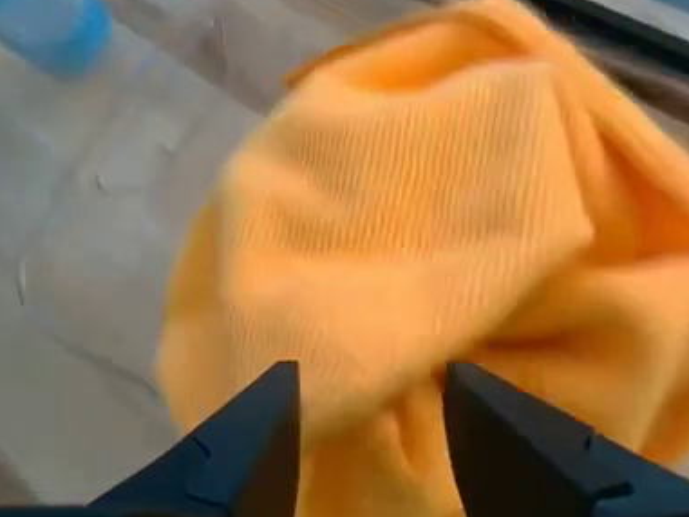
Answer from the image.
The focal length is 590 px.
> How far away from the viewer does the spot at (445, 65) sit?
It's about 18.7cm away.
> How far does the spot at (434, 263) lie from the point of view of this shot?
15.0cm or so.
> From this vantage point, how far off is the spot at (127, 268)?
The camera is 31.2cm from the spot at (127, 268).
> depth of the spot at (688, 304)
15.1cm from the camera.
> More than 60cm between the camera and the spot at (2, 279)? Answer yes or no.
No.
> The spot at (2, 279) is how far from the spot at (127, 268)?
Straight line: 8.7cm.
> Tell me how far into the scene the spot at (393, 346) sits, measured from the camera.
It's roughly 13.9cm from the lens.
